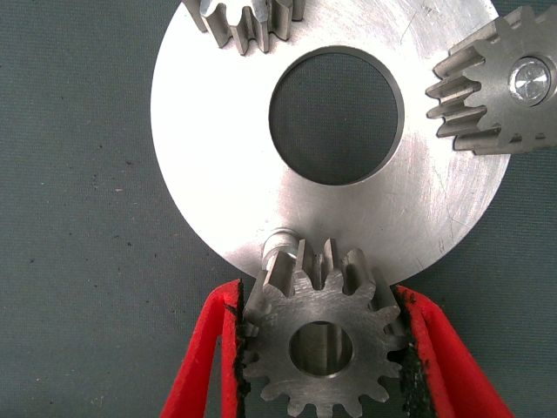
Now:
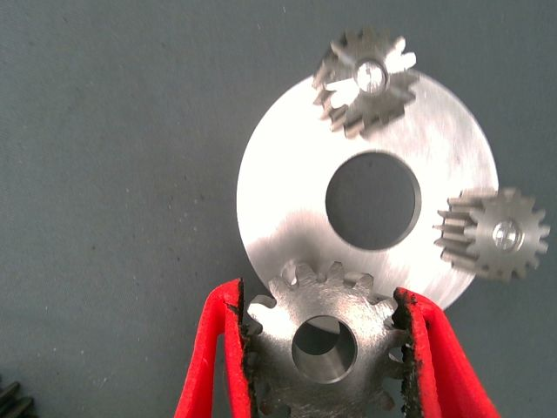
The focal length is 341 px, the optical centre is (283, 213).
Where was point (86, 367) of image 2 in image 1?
[77, 389]
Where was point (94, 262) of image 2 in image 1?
[39, 276]
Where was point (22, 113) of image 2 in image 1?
out of view
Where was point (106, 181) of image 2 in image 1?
[14, 180]
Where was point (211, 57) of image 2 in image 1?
out of view
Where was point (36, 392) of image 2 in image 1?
out of view
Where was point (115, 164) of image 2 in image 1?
[15, 157]
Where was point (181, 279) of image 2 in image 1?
[141, 266]
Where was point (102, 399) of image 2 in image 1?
[106, 416]
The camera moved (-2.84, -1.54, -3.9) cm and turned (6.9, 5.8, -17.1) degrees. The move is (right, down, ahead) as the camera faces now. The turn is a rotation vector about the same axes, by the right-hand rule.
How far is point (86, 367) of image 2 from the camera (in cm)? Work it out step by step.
Match in image 1: (77, 389)
Lens distortion: small
Without the rotation = (77, 389) rotated by (-6.9, -5.8, 17.1) degrees = (-46, 375)
Disparity in x = -46 - 86 = -132 px
Pixels from centre = -46 - 283 = -329 px
Depth = (focal length * move right - pixels from centre * move ahead) / disparity = (341 * (-2.84) - (-329) * (-3.9)) / (-132) = (-968.44 - 1283.1) / (-132) = -2251.54 / (-132) = 17.1 cm
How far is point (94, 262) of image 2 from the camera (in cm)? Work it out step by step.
Match in image 1: (39, 276)
Lens distortion: small
Without the rotation = (39, 276) rotated by (-6.9, -5.8, 17.1) degrees = (-38, 237)
Disparity in x = -38 - 94 = -132 px
Pixels from centre = -38 - 283 = -321 px
Depth = (focal length * move right - pixels from centre * move ahead) / disparity = (341 * (-2.84) - (-321) * (-3.9)) / (-132) = (-968.44 - 1251.9) / (-132) = -2220.34 / (-132) = 16.8 cm
